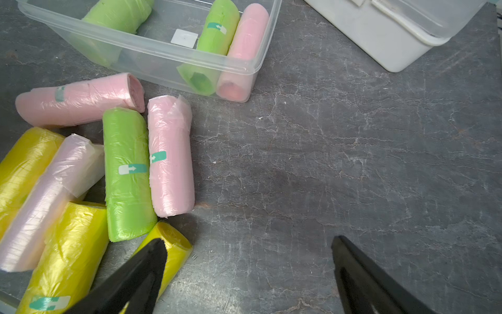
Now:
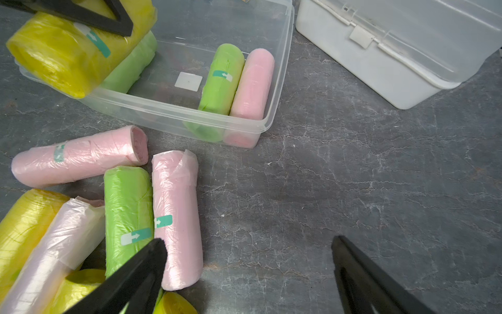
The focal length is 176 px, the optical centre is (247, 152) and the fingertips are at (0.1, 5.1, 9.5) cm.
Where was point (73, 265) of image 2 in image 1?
[76, 194]
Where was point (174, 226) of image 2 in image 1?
[167, 161]
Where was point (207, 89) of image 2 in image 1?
[201, 40]
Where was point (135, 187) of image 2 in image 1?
[131, 127]
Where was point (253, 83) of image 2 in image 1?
[247, 35]
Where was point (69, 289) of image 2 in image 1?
[73, 208]
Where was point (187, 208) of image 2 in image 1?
[181, 147]
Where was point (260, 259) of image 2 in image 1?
[247, 201]
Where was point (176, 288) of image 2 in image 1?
[169, 214]
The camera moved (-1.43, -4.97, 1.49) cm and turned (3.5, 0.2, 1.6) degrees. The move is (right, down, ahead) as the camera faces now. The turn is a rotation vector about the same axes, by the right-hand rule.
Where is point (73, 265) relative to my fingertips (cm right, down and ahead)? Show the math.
Same point in image 1: (76, 194)
Lens distortion: small
Without the rotation = (76, 194) rotated by (-3.5, -0.2, -1.6) degrees = (73, 211)
Shift in y = 211 − 265 = -54 px
Pixels from centre = 211 − 152 = 59 px
Depth = (focal length × move down − pixels from centre × move ahead) / shift = (176 × (-4.97) − 59 × 1.49) / (-54) = (-874.72 − 87.91) / (-54) = -962.63 / (-54) = 17.8 cm
Right of the camera ≈ -17.7 cm
Down from the camera ≈ 10.8 cm
From the fingertips = (right, down, depth) − fingertips = (-17.7, 10.8, 17.8) − (0.1, 5.1, 9.5) = (-17.8, 5.7, 8.3) cm
Between the fingers? no
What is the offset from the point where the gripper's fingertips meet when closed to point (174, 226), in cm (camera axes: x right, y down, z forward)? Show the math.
Same point in image 1: (167, 161)
Lens distortion: small, but non-square pixels can throw off triangulation
Depth by eye ≈ 19.1 cm
Right of the camera ≈ -8.0 cm
Down from the camera ≈ 7.5 cm
From the fingertips = (right, down, depth) − fingertips = (-8.0, 7.5, 19.1) − (0.1, 5.1, 9.5) = (-8.1, 2.4, 9.6) cm
Between the fingers? no
